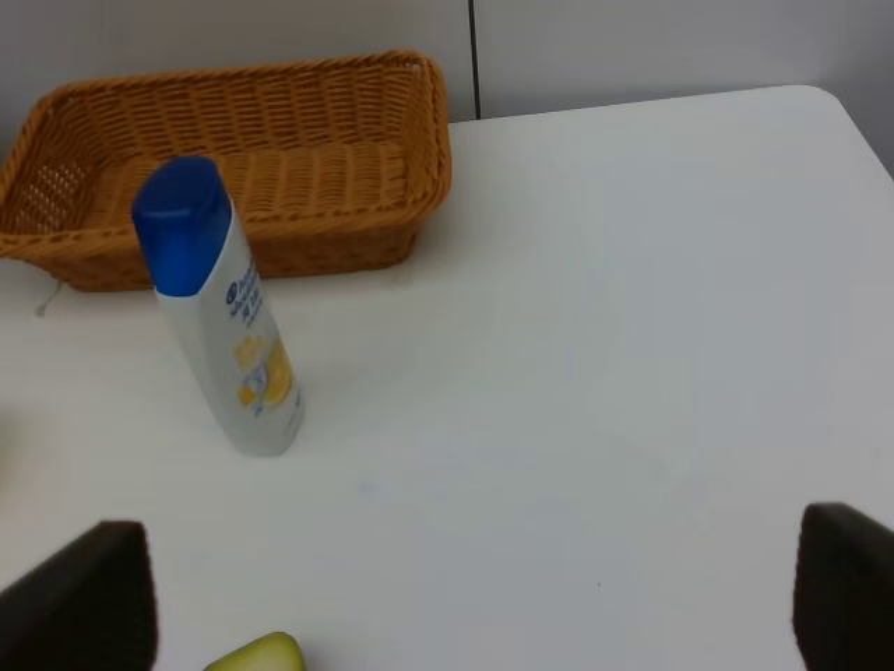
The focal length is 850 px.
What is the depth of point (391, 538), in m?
0.435
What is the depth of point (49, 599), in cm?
9.1
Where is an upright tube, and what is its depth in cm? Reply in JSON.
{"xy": [224, 323], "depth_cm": 39.3}
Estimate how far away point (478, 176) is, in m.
0.651
